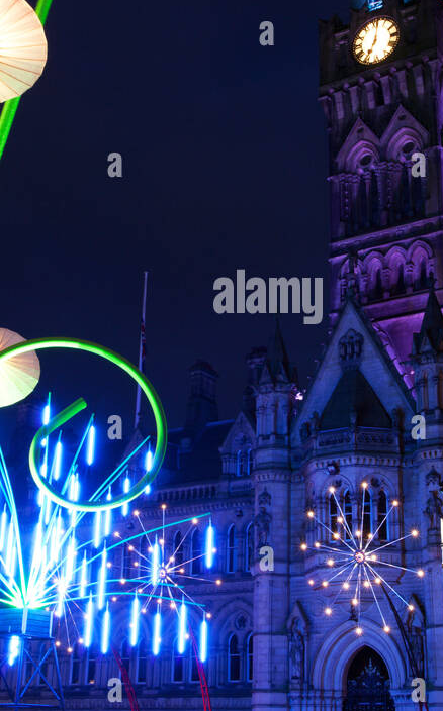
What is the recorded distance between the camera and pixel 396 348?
4159cm

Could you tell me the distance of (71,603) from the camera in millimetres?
44190

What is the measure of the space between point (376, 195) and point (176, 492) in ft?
54.7

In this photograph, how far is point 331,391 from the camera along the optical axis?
125 ft

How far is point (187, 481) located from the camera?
1746 inches

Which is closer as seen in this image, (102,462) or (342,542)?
(342,542)

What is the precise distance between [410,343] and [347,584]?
11.7 m

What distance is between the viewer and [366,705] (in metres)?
34.0

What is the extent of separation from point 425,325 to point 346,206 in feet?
37.0

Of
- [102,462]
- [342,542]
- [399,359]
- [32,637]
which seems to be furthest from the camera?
[102,462]

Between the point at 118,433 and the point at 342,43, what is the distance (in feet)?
77.7

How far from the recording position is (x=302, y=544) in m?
36.2

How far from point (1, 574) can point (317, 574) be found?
19544 millimetres

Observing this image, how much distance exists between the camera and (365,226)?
4541 cm

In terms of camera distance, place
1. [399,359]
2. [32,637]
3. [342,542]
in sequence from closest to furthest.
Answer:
[32,637] → [342,542] → [399,359]

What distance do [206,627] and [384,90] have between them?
26406 mm

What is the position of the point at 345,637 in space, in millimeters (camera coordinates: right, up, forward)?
(4367, -9934, 34226)

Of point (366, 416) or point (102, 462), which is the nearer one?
point (366, 416)

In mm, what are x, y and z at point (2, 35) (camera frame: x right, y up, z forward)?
(-1163, 1705, 5238)

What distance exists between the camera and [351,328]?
38.6m

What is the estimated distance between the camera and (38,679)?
47024mm

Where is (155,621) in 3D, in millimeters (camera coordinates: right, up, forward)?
(-2732, -11088, 40902)
